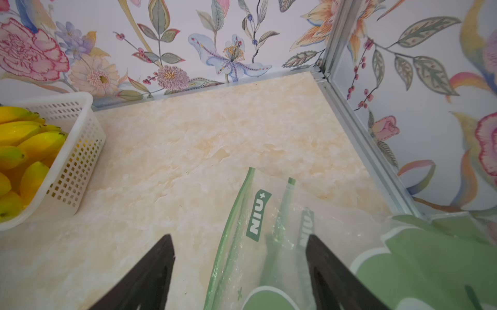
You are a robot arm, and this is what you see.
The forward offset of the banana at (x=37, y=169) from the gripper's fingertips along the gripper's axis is 7 in.
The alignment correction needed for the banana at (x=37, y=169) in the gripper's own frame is 14 in to the left and 3 in down.
